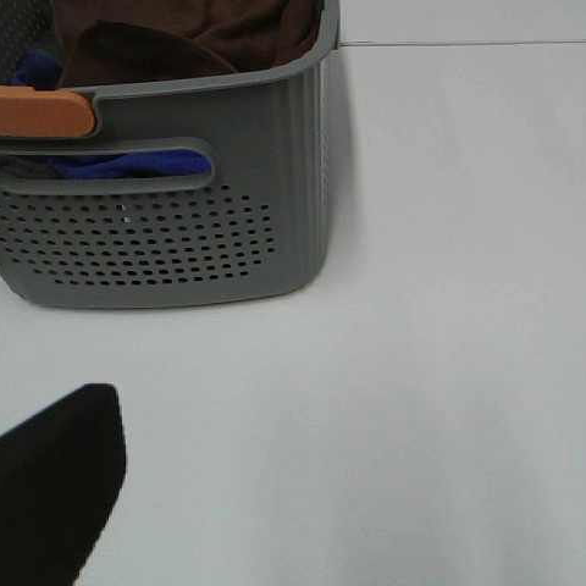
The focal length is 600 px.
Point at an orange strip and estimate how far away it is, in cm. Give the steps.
Position in the image: (32, 112)
Edge pixels: (36, 90), (36, 137)
Size in the image = 137 - 90 = 47 px
Real size ≈ 2.4 cm
Distance from the camera = focal length * real size / size in the image = 600 * 2.4 / 47 = 30.6 cm
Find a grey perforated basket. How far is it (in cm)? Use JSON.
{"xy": [222, 233], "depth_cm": 38.6}
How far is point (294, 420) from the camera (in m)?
0.390
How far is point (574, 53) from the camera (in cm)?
69.7
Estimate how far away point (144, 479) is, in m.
0.363
